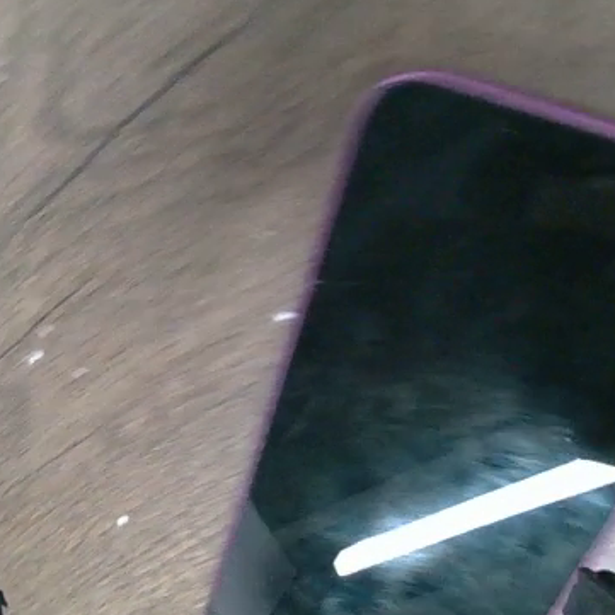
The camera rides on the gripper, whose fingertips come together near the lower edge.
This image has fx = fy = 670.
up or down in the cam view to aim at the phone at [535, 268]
up

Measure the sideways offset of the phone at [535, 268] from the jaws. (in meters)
right 0.045 m

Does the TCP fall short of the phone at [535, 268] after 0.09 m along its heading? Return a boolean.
false

